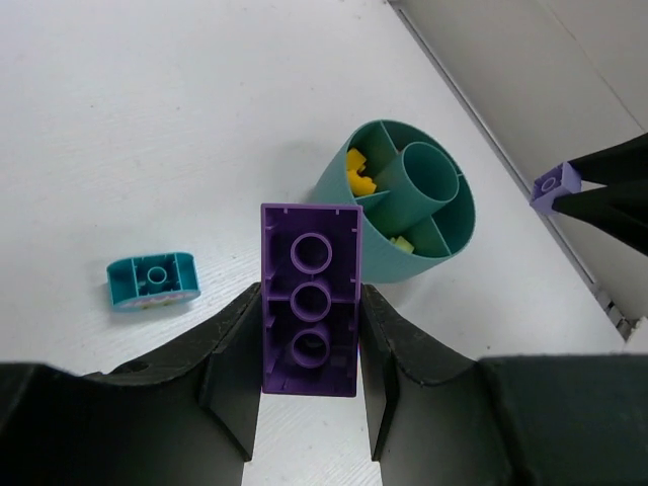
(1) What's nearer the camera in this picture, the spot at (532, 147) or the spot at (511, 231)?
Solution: the spot at (511, 231)
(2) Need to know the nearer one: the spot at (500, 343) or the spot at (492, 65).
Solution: the spot at (500, 343)
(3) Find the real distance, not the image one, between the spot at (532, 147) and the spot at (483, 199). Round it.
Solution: 18 cm
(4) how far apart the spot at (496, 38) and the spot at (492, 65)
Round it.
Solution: 4 cm
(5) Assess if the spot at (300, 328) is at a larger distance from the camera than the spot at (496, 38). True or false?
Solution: false
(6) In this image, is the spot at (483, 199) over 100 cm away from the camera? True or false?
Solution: false
